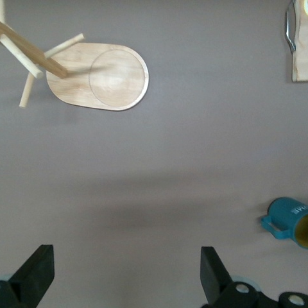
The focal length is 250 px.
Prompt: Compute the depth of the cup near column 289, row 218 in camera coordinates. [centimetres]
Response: 50.3 cm.

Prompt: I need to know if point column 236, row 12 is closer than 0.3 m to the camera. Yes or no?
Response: No.

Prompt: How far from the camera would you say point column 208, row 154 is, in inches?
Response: 22.2 in.

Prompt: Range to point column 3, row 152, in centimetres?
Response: 54.6 cm.

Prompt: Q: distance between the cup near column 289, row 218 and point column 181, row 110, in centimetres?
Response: 31.2 cm.

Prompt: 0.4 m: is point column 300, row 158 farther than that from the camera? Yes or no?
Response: Yes.

